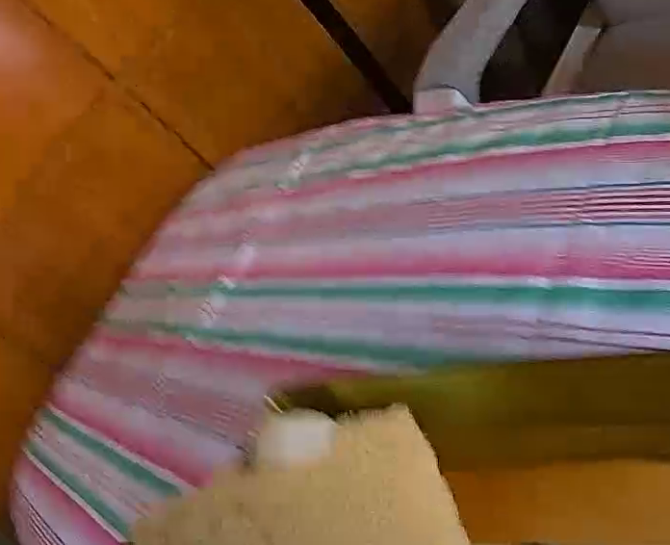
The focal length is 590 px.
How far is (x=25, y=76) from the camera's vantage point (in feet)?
2.452

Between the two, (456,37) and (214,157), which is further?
(214,157)

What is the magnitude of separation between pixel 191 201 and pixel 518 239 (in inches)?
19.01

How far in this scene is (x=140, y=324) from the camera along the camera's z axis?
1.847 feet

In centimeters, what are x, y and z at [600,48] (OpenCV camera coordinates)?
(38.1, -34.4, 76.5)

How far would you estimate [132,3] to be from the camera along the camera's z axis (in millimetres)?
853

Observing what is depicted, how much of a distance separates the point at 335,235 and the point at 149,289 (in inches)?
10.28

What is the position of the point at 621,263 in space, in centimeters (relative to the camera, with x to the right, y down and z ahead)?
(14.1, -0.9, 26.9)

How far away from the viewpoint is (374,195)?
443 millimetres

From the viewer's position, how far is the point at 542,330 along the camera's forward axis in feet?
0.897

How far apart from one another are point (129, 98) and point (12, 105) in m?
0.186

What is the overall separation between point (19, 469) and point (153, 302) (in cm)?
24.6

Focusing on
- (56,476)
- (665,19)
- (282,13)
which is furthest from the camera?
(282,13)

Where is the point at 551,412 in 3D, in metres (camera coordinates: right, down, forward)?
(0.092, 0.057, 0.233)

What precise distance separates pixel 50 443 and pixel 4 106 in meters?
0.492

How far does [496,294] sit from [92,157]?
712 millimetres

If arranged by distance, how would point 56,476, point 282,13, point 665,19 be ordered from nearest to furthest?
1. point 56,476
2. point 665,19
3. point 282,13

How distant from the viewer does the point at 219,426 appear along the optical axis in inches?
15.09

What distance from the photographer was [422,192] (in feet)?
1.341

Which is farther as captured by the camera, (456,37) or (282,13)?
(282,13)

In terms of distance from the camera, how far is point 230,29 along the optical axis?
97.6 centimetres

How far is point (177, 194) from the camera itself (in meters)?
0.924

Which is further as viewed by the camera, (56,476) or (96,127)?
(96,127)
